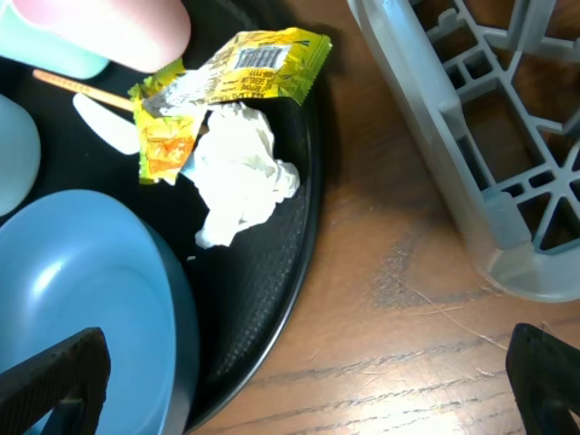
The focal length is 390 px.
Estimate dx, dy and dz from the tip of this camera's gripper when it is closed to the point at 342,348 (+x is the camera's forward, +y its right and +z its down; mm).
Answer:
(121, 25, 38)

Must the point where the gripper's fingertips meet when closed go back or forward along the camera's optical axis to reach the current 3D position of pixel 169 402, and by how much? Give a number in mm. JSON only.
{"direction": "forward", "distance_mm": 97}

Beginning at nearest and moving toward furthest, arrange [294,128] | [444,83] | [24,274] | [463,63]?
1. [444,83]
2. [463,63]
3. [294,128]
4. [24,274]

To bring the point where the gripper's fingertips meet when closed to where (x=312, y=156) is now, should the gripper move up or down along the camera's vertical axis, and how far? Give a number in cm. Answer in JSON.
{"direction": "up", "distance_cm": 6.8}

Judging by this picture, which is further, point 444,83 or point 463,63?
point 463,63

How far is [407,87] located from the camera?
13.1 centimetres

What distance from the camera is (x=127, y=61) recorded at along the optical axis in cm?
26.1

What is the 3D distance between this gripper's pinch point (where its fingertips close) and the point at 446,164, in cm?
7.8

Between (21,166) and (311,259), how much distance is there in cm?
23.7

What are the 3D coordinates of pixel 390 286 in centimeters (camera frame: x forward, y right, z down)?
(20.9, 5.4, 3.7)

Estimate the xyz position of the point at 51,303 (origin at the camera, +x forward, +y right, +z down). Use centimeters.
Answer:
(29.1, -17.3, 6.3)

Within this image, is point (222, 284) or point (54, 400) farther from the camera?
point (222, 284)

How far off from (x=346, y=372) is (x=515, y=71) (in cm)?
17.6

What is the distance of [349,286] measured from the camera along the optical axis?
0.218m

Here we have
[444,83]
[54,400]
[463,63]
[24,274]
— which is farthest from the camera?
[24,274]

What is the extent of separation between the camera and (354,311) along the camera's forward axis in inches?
8.47

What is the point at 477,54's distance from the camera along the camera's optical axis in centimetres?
18.8

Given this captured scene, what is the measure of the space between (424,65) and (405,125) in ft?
0.325

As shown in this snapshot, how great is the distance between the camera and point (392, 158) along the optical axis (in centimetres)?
21.5

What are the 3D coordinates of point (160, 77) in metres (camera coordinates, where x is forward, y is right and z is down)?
(0.252, -0.082, -0.089)

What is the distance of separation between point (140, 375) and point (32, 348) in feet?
0.302

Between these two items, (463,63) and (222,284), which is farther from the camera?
(222,284)

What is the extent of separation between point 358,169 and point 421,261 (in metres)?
0.061

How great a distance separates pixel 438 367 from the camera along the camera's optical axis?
7.69 inches

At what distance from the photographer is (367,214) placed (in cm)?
21.7

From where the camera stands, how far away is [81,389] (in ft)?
0.281

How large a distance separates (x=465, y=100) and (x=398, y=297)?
0.353 feet
